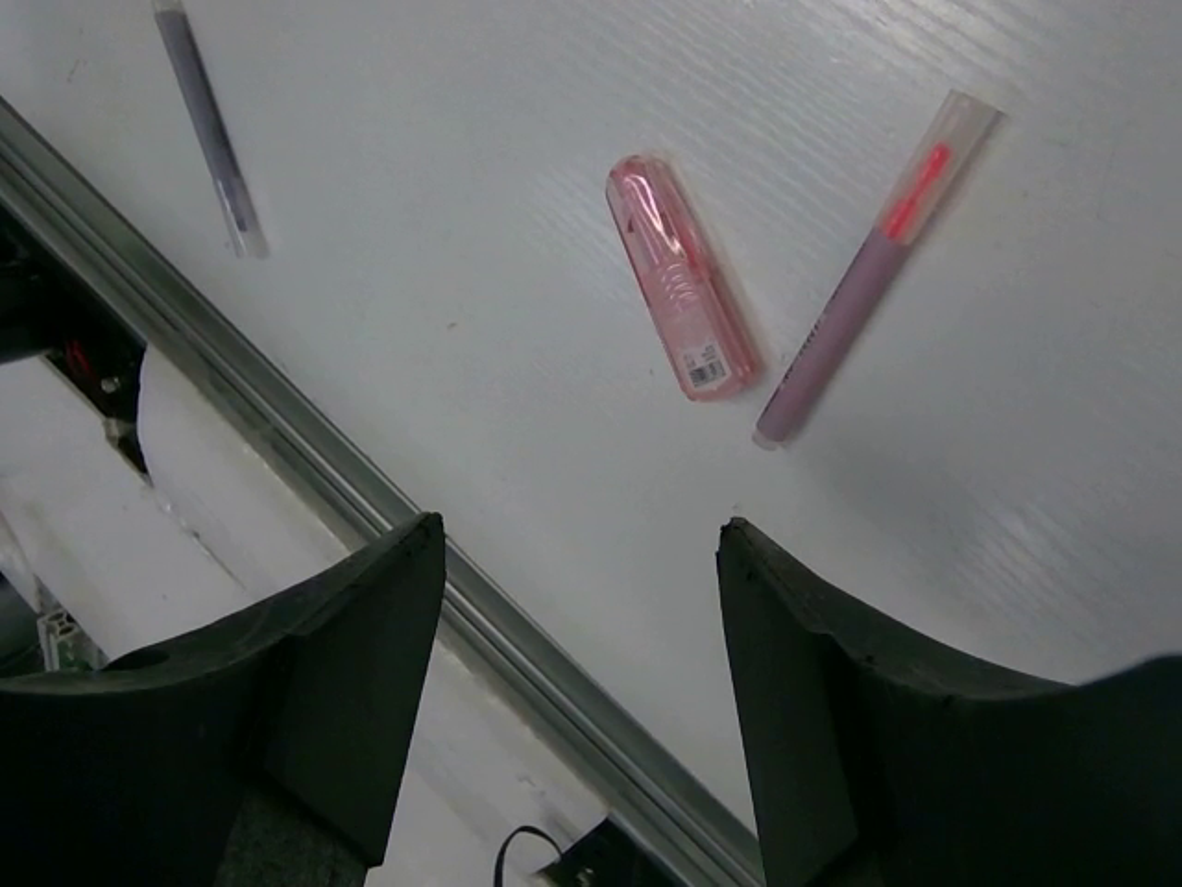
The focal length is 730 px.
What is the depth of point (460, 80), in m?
0.269
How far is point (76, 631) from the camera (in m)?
0.806
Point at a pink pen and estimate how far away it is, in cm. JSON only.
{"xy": [963, 124], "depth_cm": 18.7}
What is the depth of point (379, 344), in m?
0.350
